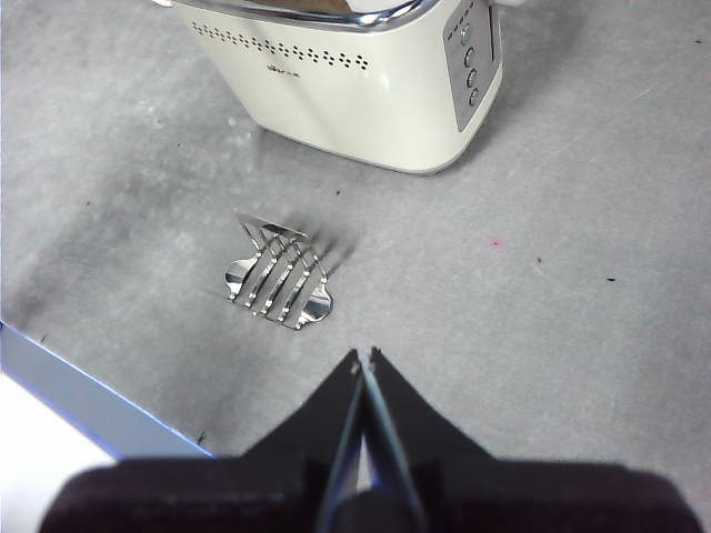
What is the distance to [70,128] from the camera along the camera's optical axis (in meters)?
0.638

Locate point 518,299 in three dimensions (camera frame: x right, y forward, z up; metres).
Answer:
(0.121, 0.393, -0.027)

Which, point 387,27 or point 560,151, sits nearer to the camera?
point 387,27

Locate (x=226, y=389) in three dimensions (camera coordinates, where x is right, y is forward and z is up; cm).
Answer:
(-11.8, 43.0, -10.7)

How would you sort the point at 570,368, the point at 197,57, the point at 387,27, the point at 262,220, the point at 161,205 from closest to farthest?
the point at 387,27, the point at 570,368, the point at 262,220, the point at 161,205, the point at 197,57

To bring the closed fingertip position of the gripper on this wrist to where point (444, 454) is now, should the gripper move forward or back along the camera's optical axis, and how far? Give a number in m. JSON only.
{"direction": "back", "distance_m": 0.043}

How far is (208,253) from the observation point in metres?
0.495

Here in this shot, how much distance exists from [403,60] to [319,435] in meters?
0.298

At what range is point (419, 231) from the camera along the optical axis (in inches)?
17.40

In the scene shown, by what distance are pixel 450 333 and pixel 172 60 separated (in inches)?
19.90

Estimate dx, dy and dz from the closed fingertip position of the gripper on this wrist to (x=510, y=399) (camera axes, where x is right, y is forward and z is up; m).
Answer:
(0.105, 0.241, -0.068)

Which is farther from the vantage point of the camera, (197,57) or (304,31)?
(197,57)

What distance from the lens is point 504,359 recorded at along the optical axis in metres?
0.377

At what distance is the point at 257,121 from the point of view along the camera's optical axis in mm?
516

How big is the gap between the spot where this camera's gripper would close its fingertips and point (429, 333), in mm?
283

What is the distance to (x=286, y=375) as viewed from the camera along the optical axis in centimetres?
42.0

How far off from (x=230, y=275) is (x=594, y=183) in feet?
1.092

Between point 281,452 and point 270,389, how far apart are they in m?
0.352

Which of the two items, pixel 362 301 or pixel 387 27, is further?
pixel 362 301

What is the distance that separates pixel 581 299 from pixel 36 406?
1.635ft

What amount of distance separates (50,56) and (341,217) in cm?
55.9

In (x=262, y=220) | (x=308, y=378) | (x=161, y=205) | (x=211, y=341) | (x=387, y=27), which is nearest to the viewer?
(x=387, y=27)

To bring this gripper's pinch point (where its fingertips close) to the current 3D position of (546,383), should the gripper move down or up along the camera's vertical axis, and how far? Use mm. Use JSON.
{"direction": "down", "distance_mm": 56}

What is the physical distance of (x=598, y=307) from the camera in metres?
0.375

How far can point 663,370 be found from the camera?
346 millimetres

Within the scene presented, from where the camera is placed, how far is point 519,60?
0.490m

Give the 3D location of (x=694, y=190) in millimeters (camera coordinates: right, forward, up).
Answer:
(257, 391, 58)
